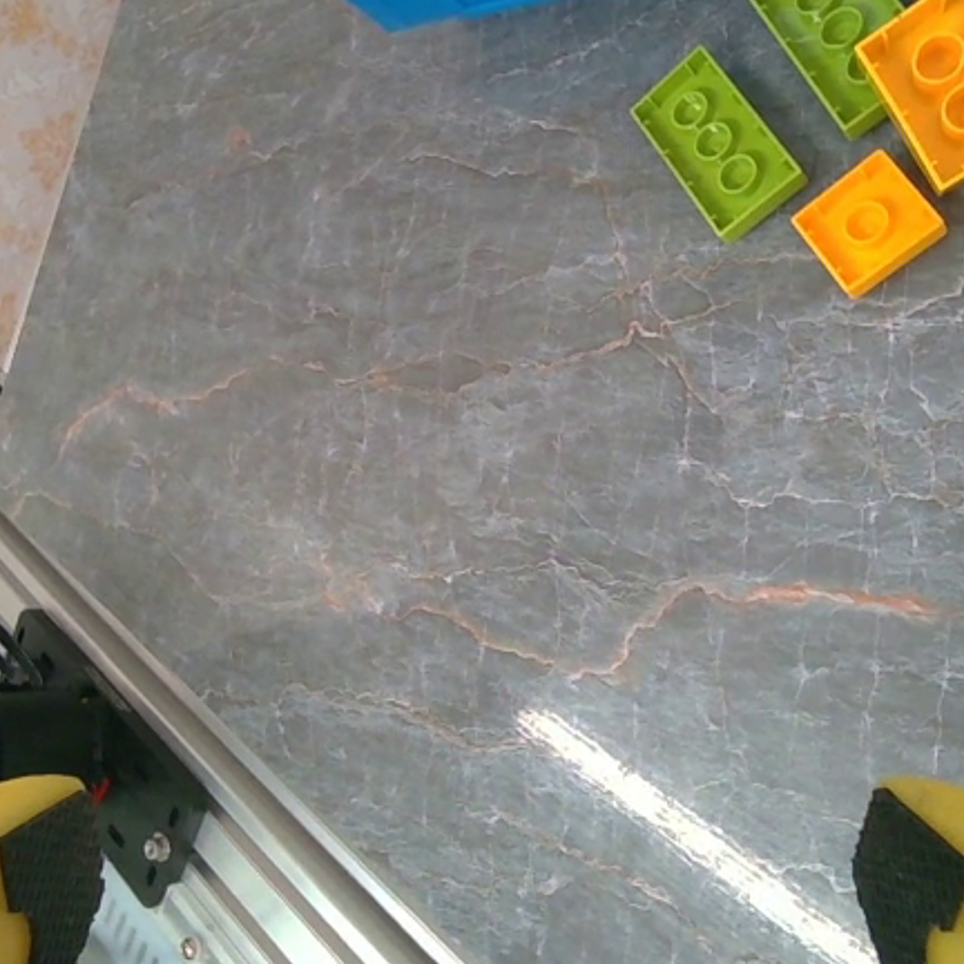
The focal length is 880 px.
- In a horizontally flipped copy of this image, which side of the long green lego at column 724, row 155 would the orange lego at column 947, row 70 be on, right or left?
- left
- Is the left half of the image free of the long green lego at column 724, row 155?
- yes
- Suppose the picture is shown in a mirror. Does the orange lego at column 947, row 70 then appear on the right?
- no
